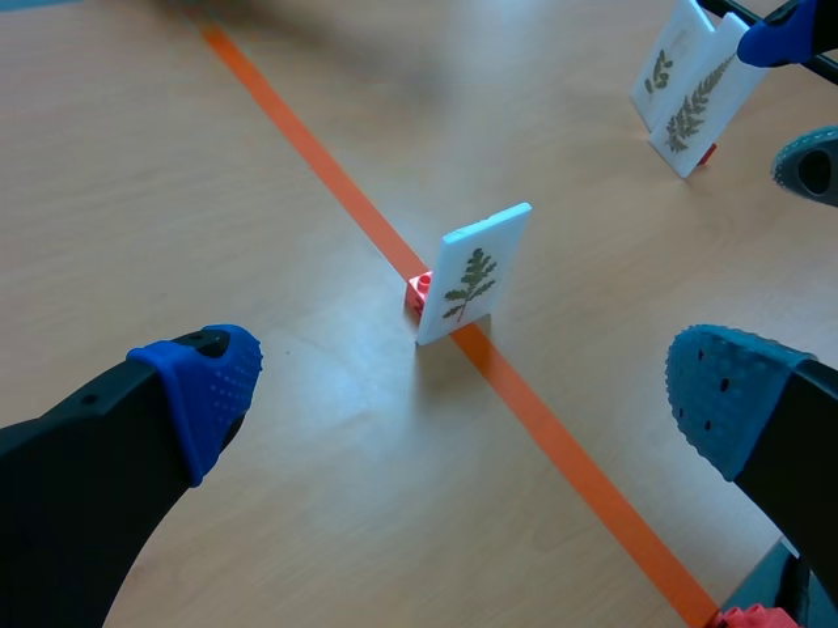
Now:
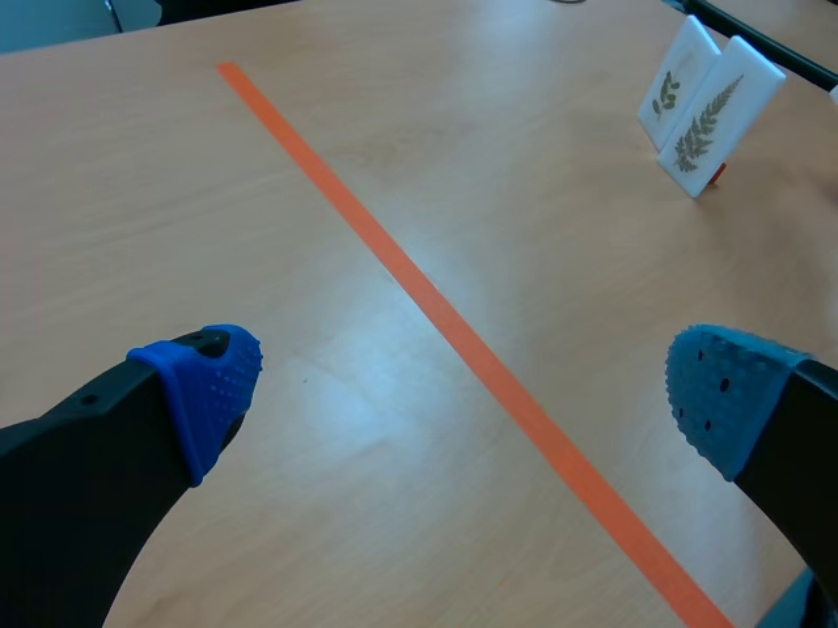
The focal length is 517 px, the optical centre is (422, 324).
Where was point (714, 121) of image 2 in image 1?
[705, 100]
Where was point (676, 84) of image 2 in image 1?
[669, 62]
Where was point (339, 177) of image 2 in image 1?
[327, 150]
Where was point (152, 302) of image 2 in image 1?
[133, 272]
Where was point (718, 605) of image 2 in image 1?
[694, 576]
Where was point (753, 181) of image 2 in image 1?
[743, 162]
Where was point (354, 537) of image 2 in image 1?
[334, 507]
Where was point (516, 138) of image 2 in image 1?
[507, 114]
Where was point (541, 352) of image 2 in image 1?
[526, 328]
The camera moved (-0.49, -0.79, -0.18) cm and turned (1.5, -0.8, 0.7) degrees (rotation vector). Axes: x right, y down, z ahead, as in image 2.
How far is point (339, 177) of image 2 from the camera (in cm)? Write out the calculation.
In image 1: (327, 150)
Lens distortion: small
With the camera's turn undone = (327, 150) rotated by (-1.5, 0.8, -0.7) degrees = (333, 166)
Parallax in y = 166 - 177 = -11 px
Pixels from centre = 166 - 324 = -158 px
Depth = (focal length * move down - pixels from centre * move ahead) / parallax = (517 * (-0.79) - (-158) * (-0.18)) / (-11) = (-408.43 - 28.44) / (-11) = -436.87 / (-11) = 39.7 cm
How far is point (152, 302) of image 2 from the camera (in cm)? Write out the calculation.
In image 1: (133, 272)
Lens distortion: small
With the camera's turn undone = (133, 272) rotated by (-1.5, 0.8, -0.7) degrees = (142, 289)
Parallax in y = 289 - 302 = -13 px
Pixels from centre = 289 - 324 = -35 px
Depth = (focal length * move down - pixels from centre * move ahead) / parallax = (517 * (-0.79) - (-35) * (-0.18)) / (-13) = (-408.43 - 6.3) / (-13) = -414.73 / (-13) = 31.9 cm
